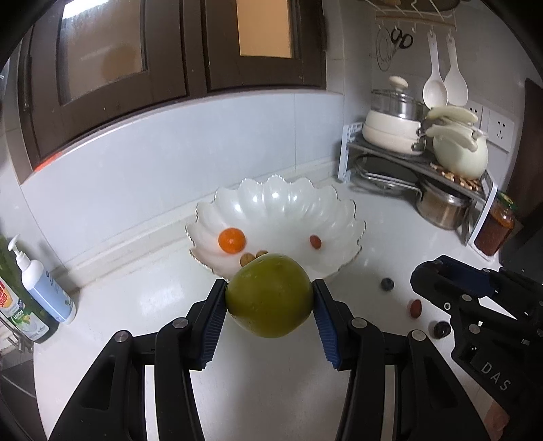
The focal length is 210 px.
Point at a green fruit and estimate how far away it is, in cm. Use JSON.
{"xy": [270, 294], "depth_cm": 9.4}
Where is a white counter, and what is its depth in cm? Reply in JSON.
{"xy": [271, 389], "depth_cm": 18.8}
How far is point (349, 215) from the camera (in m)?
0.345
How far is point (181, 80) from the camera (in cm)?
30.7
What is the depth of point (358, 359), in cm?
5.7
